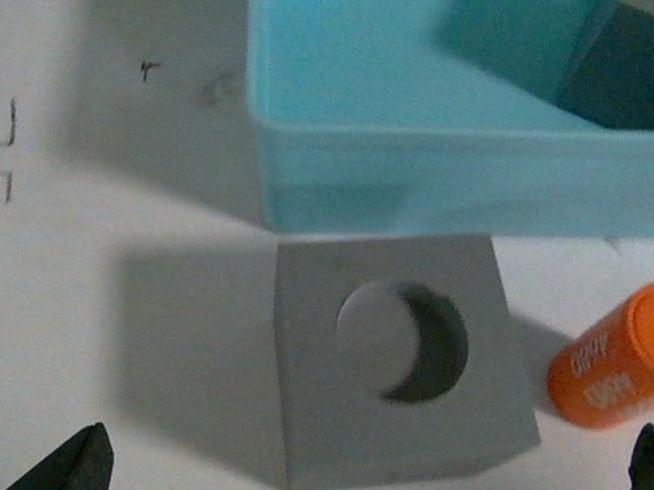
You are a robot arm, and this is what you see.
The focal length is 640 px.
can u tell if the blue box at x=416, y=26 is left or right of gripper Right.
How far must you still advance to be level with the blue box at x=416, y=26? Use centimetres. Roughly 37.5 centimetres.
